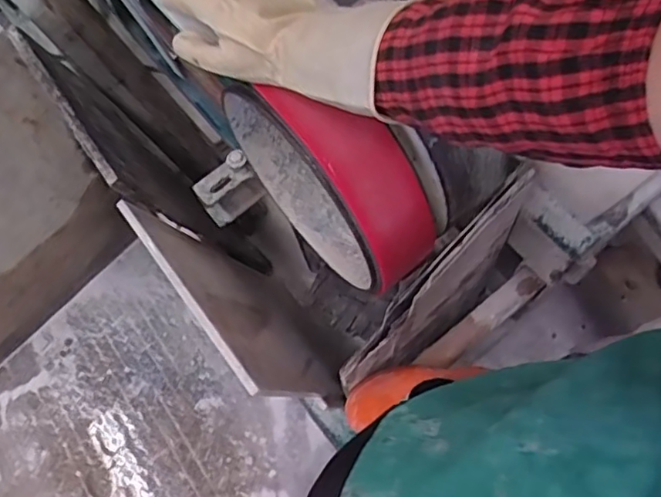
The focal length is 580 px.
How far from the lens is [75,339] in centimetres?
122.8

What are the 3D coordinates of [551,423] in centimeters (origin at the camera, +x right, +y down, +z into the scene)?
(16.0, 12.7, 43.1)

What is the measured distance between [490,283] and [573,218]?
0.272 m

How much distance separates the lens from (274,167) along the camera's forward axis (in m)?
0.759

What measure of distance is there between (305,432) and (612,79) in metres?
0.982

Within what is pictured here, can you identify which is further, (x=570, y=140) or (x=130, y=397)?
(x=130, y=397)

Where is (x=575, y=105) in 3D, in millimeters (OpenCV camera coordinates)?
(120, -70, 291)

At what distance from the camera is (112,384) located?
3.910 feet

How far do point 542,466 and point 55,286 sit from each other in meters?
1.065

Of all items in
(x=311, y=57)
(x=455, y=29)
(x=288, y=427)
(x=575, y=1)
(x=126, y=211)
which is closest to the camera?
(x=575, y=1)

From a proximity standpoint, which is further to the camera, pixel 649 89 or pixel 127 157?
pixel 127 157

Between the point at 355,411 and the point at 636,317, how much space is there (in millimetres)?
749

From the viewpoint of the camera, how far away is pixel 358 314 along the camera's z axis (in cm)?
99.5

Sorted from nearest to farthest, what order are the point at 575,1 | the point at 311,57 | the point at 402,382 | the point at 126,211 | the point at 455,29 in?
the point at 575,1 < the point at 455,29 < the point at 311,57 < the point at 126,211 < the point at 402,382

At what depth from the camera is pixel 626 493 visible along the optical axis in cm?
38.9

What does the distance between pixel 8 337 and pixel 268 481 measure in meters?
0.610

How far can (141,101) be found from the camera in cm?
96.8

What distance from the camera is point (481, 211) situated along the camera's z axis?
65.5 cm

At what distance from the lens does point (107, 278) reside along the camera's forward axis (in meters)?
1.293

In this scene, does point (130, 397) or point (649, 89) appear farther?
point (130, 397)

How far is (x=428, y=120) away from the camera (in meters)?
0.390

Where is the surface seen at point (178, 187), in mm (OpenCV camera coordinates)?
(-293, -117, 1114)

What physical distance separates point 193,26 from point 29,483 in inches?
39.73
